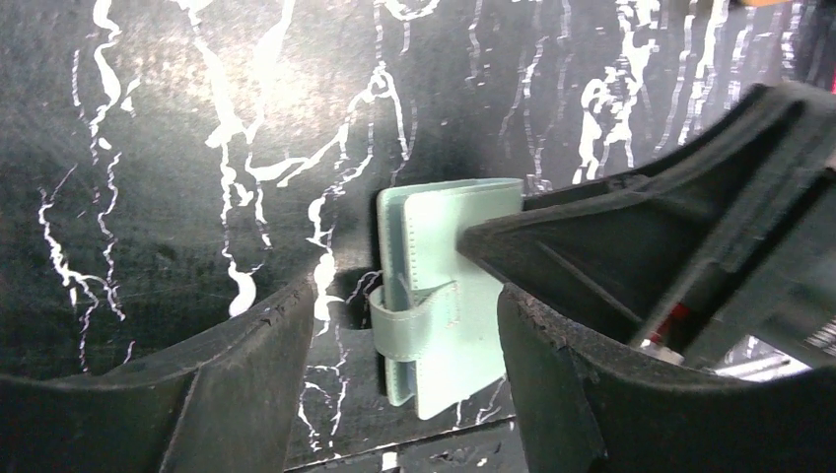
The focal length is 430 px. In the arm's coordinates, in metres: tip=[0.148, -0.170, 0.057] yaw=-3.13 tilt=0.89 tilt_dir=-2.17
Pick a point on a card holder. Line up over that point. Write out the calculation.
Card holder: at (434, 301)
Going straight down, the gripper lands at: (346, 266)
Gap right in the picture ≈ 0.028 m
Gap up in the picture ≈ -0.014 m
Picture right, in the arm's axes = (cos(yaw), sin(yaw)) = (cos(-3.13), sin(-3.13)) = (-1.000, -0.012)
Picture up, in the arm's axes = (-sin(yaw), cos(yaw)) = (0.012, -1.000)
Move = gap right × picture right + gap up × picture up = 0.028 × (-1.000, -0.012) + (-0.014) × (0.012, -1.000) = (-0.028, 0.014) m
Target = tip + move = (0.148, -0.170) + (-0.028, 0.014) = (0.120, -0.156) m
Distance to move = √((-0.028)² + 0.014²) = 0.031 m
Lined up already (within 0.02 m)? 0.031 ≥ 0.02, so no
